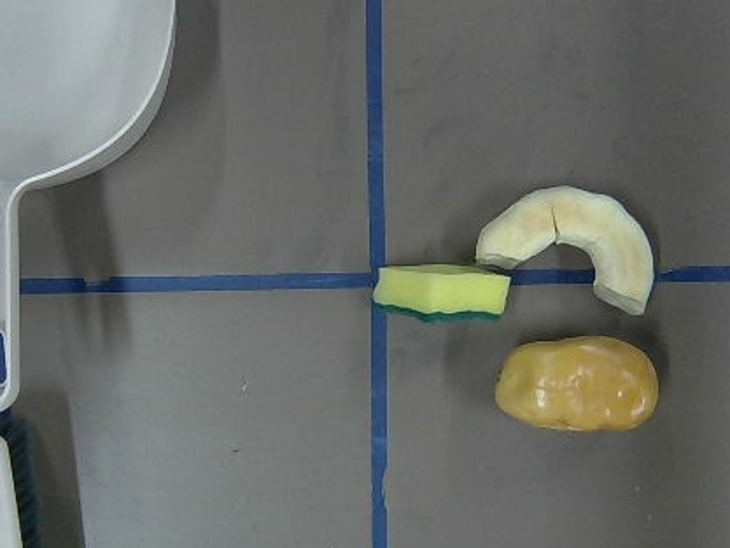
What's the 3D distance the yellow-green sponge wedge at pixel [442, 291] to the pale crescent slice at pixel [576, 238]?
(a) 9.6 cm (b) 2.1 cm (c) 4.4 cm
(a)

At what distance from the camera does the yellow-green sponge wedge at pixel [442, 291] appear?
(a) 368.8 cm (b) 94.7 cm (c) 48.0 cm (d) 186.9 cm
(c)

What is the depth value of the pale crescent slice at pixel [576, 238]?
(a) 25.0 cm (b) 105.0 cm (c) 51.3 cm (d) 215.0 cm
(c)

From the camera, how far is point [158, 398]?
(a) 159.1 cm (b) 51.6 cm (c) 90.6 cm
(b)

